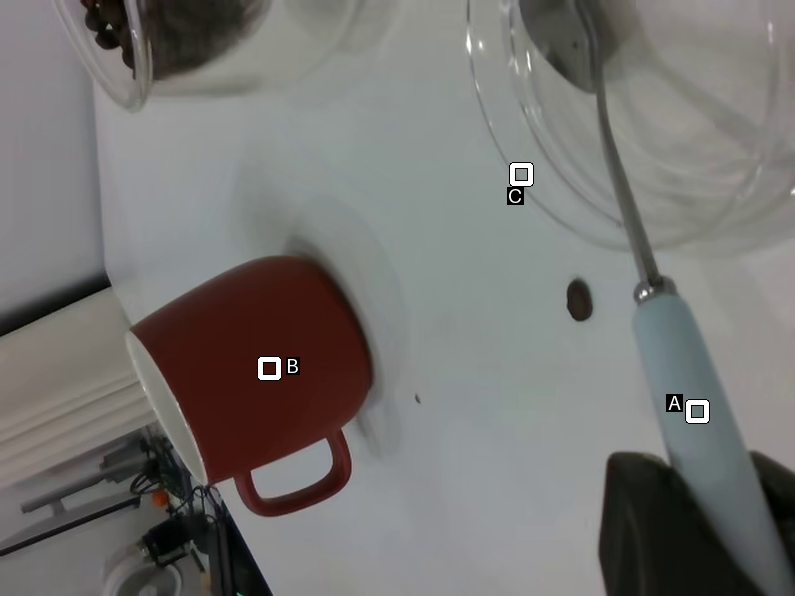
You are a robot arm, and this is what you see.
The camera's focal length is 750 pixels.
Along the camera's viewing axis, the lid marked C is 21.0 centimeters out.
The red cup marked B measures 10.7 centimeters across.
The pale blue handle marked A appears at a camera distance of 11.0 centimeters.
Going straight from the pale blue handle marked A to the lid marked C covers 11.3 centimeters.
